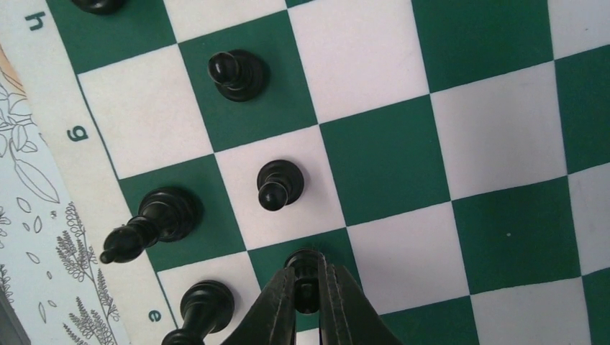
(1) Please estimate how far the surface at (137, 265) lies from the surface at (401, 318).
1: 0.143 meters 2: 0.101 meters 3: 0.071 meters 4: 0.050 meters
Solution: 2
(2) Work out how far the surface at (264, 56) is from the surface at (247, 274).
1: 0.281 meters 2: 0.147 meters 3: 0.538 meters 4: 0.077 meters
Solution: 4
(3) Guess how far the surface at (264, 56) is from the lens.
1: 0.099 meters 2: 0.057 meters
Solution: 1
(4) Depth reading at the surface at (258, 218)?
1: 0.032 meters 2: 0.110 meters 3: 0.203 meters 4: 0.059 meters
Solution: 2
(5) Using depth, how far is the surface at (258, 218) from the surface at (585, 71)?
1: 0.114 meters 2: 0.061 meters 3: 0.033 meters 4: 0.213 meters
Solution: 1
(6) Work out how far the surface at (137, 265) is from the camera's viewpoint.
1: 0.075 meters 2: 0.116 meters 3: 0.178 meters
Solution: 2
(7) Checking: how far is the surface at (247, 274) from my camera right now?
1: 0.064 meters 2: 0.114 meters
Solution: 2
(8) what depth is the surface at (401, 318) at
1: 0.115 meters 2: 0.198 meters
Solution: 1
